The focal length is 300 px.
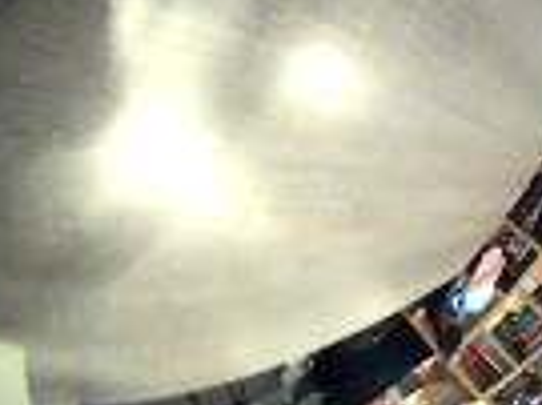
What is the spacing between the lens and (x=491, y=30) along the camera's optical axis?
4.60 inches

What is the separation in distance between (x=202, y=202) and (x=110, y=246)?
0.04 m

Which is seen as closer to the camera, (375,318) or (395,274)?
(395,274)

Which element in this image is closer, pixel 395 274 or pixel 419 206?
pixel 419 206

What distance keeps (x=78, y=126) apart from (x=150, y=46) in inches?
1.36

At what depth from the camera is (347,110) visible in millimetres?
120

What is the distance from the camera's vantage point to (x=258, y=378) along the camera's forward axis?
246.0cm

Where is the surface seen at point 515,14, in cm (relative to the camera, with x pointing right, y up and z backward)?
(14.3, 10.7, -11.5)

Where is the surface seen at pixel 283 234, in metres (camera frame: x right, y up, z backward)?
(0.006, -0.017, -0.158)

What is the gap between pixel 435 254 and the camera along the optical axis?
28.8 centimetres

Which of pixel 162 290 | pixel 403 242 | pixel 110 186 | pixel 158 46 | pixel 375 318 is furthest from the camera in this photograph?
pixel 375 318

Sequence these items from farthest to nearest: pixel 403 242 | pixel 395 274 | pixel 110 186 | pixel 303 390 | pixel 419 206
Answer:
pixel 303 390, pixel 395 274, pixel 403 242, pixel 419 206, pixel 110 186

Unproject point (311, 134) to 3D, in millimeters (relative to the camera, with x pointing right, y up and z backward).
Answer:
(16, 28, -122)

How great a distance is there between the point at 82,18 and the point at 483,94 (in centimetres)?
20.7

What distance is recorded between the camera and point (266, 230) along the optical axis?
0.15 meters

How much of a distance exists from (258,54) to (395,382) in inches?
102.17

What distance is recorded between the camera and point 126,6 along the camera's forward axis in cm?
6.9

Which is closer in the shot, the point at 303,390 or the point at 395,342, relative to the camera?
the point at 395,342

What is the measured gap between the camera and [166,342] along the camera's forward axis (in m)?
0.19

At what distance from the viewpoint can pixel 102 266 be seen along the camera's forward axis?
129 millimetres

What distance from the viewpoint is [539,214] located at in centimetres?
144.0

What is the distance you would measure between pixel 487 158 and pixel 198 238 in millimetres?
226

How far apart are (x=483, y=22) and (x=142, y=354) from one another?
28.4cm
